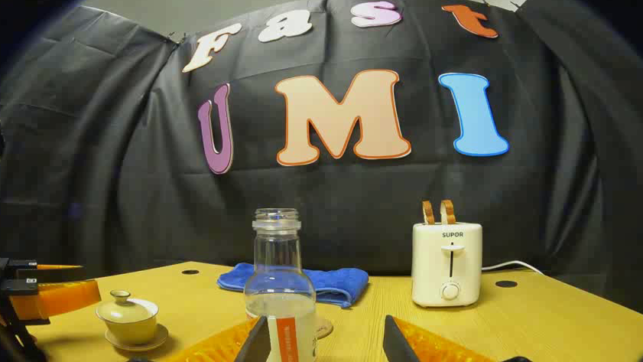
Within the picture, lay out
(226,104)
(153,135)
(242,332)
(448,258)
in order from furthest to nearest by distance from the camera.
(153,135)
(226,104)
(448,258)
(242,332)

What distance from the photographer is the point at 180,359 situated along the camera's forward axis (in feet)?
0.221

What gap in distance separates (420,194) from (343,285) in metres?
0.319

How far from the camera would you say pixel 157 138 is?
0.949m

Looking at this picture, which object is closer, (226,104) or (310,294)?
(310,294)

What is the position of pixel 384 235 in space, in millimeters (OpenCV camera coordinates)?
(161, 156, 598)

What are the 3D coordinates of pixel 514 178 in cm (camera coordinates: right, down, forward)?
(49.8, -2.9, 49.3)

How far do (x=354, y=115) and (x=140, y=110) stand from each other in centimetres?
114.0

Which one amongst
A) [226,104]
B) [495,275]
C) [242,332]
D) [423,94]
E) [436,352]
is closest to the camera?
[436,352]

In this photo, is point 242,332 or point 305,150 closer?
point 242,332

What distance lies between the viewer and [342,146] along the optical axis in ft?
2.158

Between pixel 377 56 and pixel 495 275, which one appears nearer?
pixel 495 275

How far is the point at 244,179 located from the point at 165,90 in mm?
856

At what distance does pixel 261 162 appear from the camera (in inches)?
29.27

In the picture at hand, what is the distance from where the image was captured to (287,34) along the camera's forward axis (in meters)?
0.823

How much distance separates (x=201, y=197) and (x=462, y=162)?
847 millimetres

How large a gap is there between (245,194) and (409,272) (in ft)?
1.812

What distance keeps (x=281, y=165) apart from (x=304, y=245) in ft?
0.889

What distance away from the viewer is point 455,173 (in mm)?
555

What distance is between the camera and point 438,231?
0.354 metres

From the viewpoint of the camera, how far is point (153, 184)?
93.1 centimetres

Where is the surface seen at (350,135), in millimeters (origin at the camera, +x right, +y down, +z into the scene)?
(78, -143, 656)

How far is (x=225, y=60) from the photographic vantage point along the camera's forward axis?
933 mm
